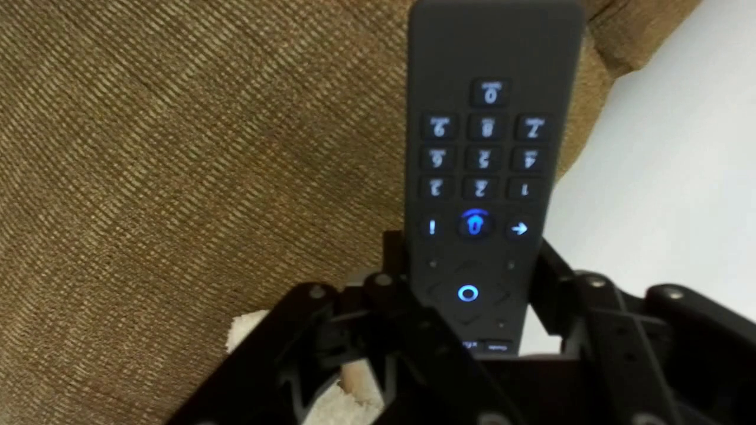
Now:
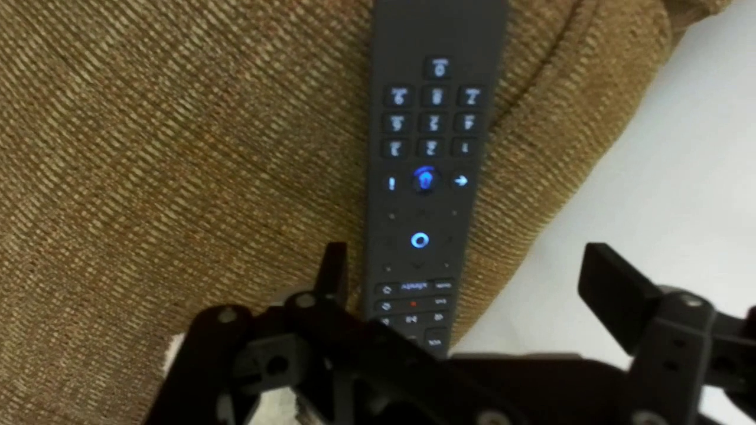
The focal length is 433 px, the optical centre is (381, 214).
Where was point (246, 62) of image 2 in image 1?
[308, 95]
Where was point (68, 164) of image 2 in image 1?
[149, 171]
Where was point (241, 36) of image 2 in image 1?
[305, 75]
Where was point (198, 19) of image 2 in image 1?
[269, 60]
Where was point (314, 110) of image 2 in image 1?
[359, 133]
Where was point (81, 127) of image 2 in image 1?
[162, 141]
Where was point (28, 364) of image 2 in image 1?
[91, 349]
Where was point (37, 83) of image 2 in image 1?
[120, 104]
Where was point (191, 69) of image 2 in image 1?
[260, 98]
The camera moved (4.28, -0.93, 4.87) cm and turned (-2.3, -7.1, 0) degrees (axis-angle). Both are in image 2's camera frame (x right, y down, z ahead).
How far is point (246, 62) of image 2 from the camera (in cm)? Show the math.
Same point in image 1: (308, 95)
Lens distortion: small
Corrected for the turn = (308, 95) rotated by (2.3, 7.1, 0) degrees = (362, 78)
Shift in x = 362 - 246 = 116 px
Pixels from centre = 362 - 381 = -19 px
Depth = (focal length * move right - pixels from centre * move ahead) / shift = (433 * 4.28 - (-19) * 4.87) / 116 = (1853.24 - (-92.53)) / 116 = 1945.77 / 116 = 16.8 cm
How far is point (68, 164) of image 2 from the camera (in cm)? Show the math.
Same point in image 1: (149, 171)
Lens distortion: small
Corrected for the turn = (149, 171) rotated by (2.3, 7.1, 0) degrees = (213, 156)
Shift in x = 213 - 68 = 145 px
Pixels from centre = 213 - 381 = -168 px
Depth = (focal length * move right - pixels from centre * move ahead) / shift = (433 * 4.28 - (-168) * 4.87) / 145 = (1853.24 - (-818.16)) / 145 = 2671.4 / 145 = 18.4 cm
